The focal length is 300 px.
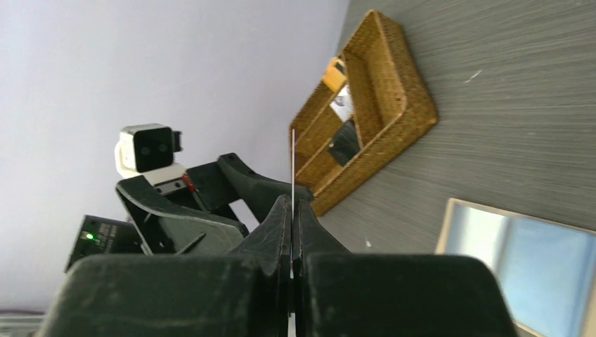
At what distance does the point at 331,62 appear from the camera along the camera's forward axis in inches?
24.49

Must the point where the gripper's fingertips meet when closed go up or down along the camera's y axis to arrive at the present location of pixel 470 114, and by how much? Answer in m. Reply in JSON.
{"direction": "up", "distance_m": 0.087}

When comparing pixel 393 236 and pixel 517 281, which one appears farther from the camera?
pixel 393 236

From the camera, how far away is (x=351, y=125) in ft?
1.737

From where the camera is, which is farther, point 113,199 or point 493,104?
point 113,199

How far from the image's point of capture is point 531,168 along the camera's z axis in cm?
30.4

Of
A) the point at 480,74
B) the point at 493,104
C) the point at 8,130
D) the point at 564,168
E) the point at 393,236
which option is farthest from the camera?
the point at 8,130

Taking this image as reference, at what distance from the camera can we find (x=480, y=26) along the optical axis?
1.286 feet

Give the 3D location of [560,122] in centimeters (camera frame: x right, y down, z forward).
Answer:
(25.1, -4.5, 28.9)

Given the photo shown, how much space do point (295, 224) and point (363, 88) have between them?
0.504m

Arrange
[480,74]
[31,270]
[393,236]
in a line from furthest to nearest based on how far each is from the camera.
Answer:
[31,270] > [393,236] > [480,74]

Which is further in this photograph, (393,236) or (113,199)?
(113,199)

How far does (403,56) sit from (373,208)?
0.251 metres

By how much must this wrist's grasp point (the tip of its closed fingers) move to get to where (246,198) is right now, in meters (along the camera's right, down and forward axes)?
(-0.051, 0.012, 0.159)

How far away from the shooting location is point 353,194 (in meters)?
0.572

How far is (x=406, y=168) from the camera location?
46.2 cm

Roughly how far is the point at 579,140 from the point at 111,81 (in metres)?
0.783

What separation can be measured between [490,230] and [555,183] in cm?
7.5

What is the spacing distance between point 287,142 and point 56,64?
1.733ft

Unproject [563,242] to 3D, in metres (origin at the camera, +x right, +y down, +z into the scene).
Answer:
(0.233, 0.065, 0.266)

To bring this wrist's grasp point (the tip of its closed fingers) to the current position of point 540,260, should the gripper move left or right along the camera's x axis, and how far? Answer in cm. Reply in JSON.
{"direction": "right", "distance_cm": 22.6}

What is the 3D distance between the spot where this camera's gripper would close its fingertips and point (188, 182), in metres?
0.178

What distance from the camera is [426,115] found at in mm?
418

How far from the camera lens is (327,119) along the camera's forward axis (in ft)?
2.170

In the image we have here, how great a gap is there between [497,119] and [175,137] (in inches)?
14.11

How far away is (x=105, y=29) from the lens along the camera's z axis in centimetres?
63.2

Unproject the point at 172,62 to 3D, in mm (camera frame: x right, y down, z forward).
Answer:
(-291, -246, 690)
